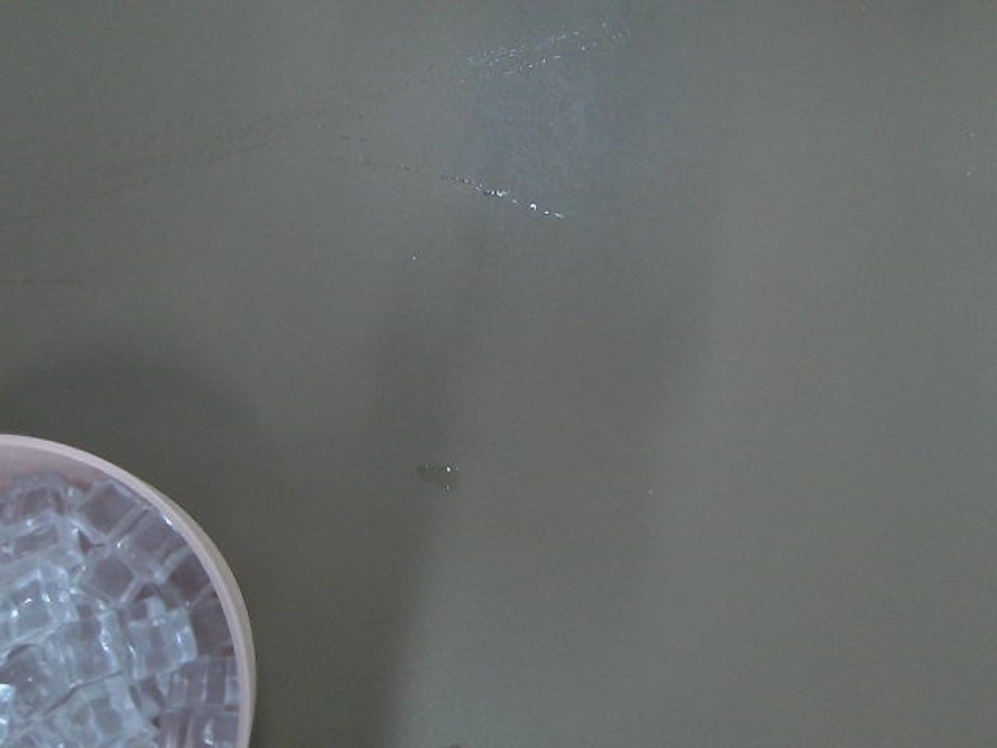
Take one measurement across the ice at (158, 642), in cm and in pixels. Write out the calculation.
Physical size ≈ 2.2 cm
Opposite edges: (152, 618), (166, 671)
Apparent size = sqrt((166 - 152)^2 + (671 - 618)^2) = 55 px
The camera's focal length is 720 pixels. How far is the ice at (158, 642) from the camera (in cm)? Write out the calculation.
Distance from the camera = focal length * physical size / apparent size = 720 * 2.2 / 55 = 28.8 cm
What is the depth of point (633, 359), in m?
0.382
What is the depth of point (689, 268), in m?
0.391
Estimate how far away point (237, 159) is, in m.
0.386
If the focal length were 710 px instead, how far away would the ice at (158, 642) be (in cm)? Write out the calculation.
Distance from the camera = focal length * physical size / apparent size = 710 * 2.2 / 55 = 28.4 cm
